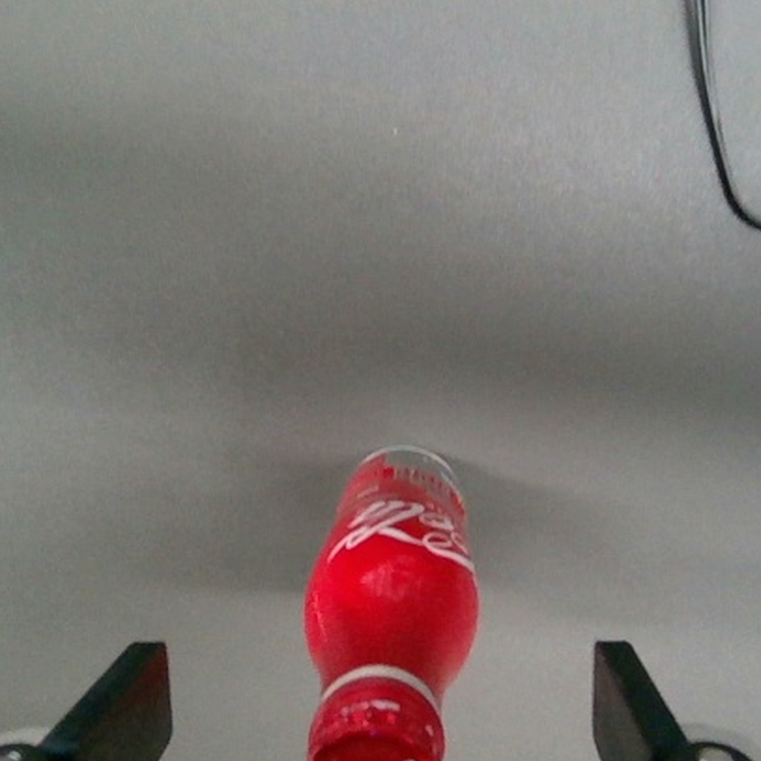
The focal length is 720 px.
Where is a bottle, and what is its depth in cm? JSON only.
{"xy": [391, 593], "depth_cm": 18.7}
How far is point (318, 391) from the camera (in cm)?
31.1
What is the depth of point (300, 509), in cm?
31.9
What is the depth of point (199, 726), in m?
0.34
